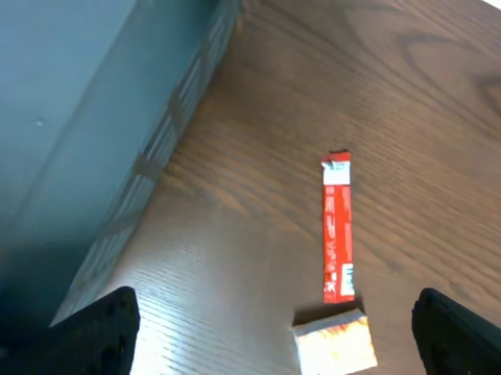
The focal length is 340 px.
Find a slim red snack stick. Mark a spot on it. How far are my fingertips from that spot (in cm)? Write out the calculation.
Where the fingertips would meet: at (269, 307), depth: about 9.5 cm
Slim red snack stick: at (336, 163), depth: about 36.1 cm
Ahead = object depth - fingertip depth = 36.1 - 9.5 = 26.6 cm
Right of the fingertips: about 6.9 cm
Down from the fingertips: about -6.0 cm
Total distance = sqrt(ahead^2 + right^2 + down^2) = sqrt(26.6^2 + 6.9^2 + (-6.0)^2) = 28.1 cm
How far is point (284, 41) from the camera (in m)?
0.369
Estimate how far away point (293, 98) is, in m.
0.366
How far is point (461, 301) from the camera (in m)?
0.382
